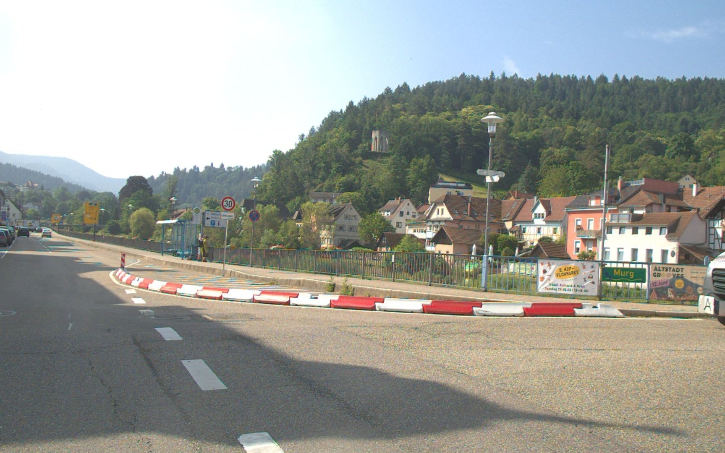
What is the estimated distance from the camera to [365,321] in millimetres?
11854

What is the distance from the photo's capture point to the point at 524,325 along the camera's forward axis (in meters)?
11.6

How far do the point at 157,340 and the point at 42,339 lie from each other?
152 centimetres

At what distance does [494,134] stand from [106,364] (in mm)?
12406

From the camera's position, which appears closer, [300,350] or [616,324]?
[300,350]

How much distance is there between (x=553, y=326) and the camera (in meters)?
11.5

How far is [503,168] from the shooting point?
683 inches

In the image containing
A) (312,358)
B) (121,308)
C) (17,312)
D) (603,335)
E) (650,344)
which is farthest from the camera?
(121,308)

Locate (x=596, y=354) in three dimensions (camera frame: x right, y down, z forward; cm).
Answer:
(297, 155, 865)

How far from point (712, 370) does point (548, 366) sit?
6.02ft

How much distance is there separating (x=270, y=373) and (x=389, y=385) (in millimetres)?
1294

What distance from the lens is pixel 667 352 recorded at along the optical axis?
8.84 meters

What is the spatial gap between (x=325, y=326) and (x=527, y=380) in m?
4.55

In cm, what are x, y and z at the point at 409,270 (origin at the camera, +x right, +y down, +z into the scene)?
(138, 124, 2010)

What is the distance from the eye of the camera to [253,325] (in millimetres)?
10946

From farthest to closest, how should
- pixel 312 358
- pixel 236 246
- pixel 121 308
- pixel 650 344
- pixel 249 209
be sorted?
pixel 236 246, pixel 249 209, pixel 121 308, pixel 650 344, pixel 312 358

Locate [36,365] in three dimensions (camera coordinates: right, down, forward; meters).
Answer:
(-3.53, 1.43, 7.28)

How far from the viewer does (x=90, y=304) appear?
1392 cm

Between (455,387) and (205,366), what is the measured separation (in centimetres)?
270

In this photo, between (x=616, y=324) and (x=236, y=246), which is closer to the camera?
(x=616, y=324)

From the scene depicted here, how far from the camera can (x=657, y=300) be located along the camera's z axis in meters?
15.8

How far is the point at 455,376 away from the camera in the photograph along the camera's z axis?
23.1ft

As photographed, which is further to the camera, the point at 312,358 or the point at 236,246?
the point at 236,246
